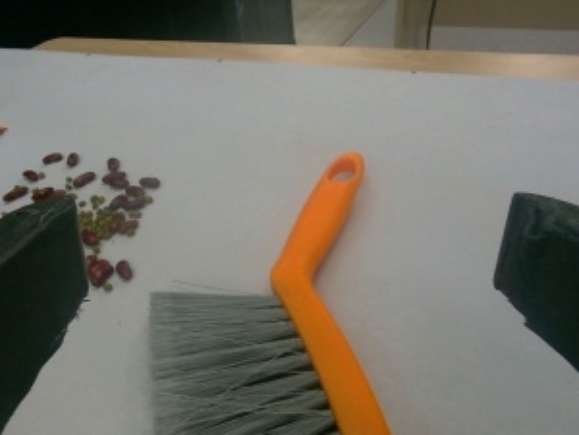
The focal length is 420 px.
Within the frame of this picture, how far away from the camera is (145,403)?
6.64 inches

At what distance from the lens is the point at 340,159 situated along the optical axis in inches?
10.42

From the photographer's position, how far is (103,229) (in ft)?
0.817

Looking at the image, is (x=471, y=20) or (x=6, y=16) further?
(x=471, y=20)

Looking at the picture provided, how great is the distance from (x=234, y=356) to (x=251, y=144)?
0.579 feet

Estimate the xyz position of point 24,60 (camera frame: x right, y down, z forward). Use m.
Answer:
(-0.350, -0.206, 0.522)

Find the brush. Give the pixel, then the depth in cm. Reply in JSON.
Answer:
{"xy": [303, 329], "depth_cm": 17.9}

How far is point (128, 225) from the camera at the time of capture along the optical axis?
249mm

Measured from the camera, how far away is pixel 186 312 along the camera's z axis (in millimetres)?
197

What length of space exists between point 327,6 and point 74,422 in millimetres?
3114

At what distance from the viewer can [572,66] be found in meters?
0.386

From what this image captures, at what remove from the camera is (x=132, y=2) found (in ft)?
4.404

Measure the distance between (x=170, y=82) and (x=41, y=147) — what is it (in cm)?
14.1

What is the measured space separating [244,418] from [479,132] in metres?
0.242

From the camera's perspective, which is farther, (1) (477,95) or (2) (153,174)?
(1) (477,95)

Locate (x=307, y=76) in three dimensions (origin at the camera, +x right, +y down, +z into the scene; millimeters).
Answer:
(17, -132, 392)

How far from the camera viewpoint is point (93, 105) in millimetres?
393

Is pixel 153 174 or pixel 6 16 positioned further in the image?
pixel 6 16
